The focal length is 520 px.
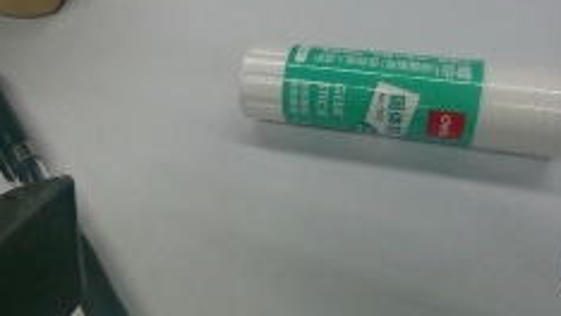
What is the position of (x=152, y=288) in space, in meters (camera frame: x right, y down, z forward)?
(-0.040, 0.041, 0.161)

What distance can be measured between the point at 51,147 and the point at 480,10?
0.159 meters

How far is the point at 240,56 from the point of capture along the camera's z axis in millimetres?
190

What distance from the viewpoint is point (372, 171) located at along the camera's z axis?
0.163 m

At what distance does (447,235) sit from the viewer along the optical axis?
0.151 metres

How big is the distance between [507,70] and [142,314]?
0.417ft

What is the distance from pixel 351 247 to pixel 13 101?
14.1 centimetres

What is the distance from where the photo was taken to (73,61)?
8.00 inches

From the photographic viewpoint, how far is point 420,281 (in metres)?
0.148

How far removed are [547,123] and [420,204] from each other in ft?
0.135

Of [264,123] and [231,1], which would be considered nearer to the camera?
[264,123]

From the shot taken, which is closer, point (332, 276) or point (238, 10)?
point (332, 276)

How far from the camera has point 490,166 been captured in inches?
6.19

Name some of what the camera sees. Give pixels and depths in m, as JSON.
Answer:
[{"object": "pen", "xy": [1, 132], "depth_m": 0.185}, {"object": "glue stick", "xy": [411, 99], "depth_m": 0.145}]

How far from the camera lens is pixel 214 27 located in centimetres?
19.7

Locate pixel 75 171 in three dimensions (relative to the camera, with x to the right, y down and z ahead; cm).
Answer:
(-7.2, 0.5, 18.3)

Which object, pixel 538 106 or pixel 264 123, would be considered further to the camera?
pixel 264 123

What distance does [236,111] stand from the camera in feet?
0.593
